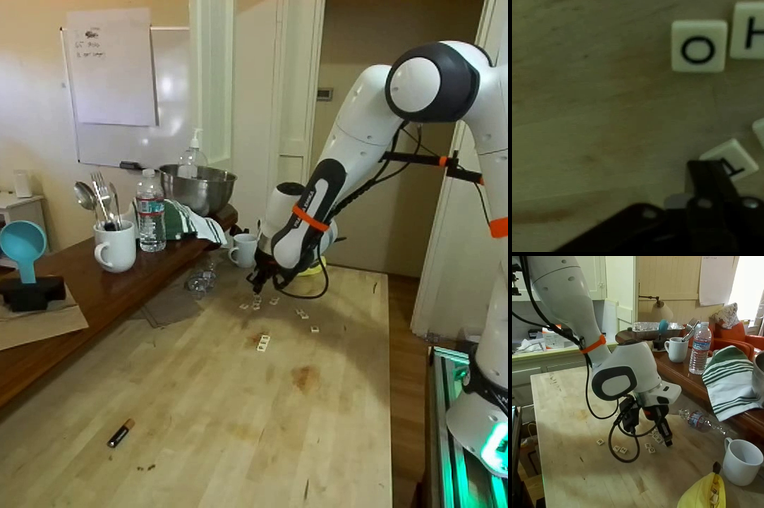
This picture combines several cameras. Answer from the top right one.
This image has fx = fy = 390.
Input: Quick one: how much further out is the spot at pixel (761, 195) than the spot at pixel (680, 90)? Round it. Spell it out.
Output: Three centimetres.
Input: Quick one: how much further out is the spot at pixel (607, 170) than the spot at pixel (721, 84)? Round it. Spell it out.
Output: Four centimetres.
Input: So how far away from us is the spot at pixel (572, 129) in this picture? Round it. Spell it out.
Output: Eighteen centimetres.
